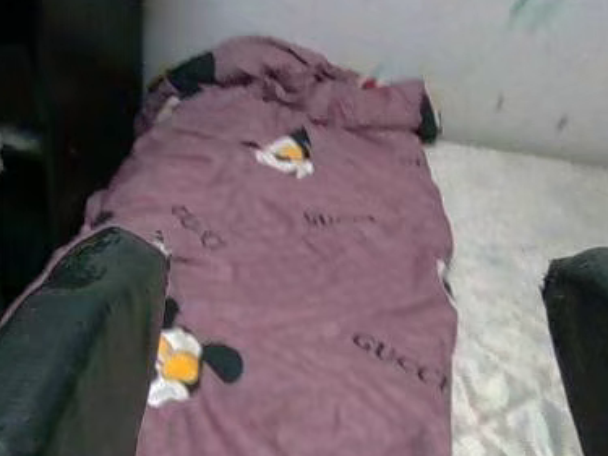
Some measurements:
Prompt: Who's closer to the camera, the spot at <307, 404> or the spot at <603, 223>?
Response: The spot at <307, 404>.

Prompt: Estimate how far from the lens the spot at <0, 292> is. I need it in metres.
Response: 1.074 metres.

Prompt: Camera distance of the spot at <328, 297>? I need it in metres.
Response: 0.692 metres.

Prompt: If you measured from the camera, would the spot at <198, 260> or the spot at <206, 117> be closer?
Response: The spot at <198, 260>.

